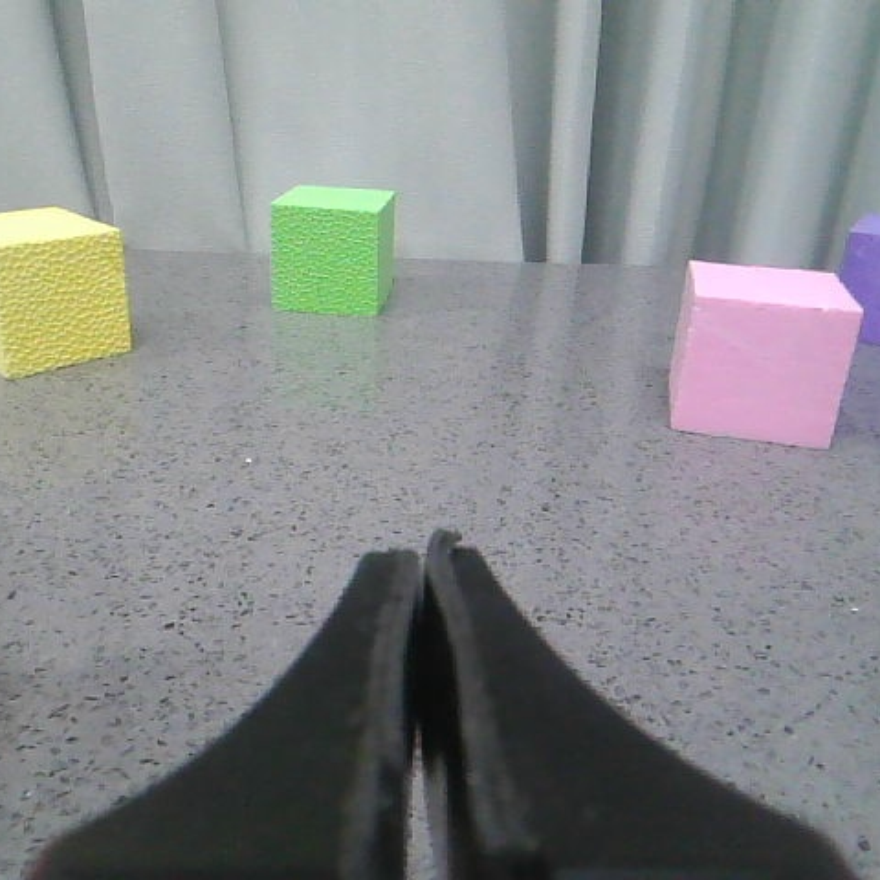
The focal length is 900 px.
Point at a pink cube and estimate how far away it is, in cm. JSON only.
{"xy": [767, 338], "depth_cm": 35.7}
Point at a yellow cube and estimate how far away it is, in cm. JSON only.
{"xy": [33, 279], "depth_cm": 39.4}
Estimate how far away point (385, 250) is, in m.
0.517
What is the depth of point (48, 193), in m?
0.608
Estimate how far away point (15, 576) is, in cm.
26.6
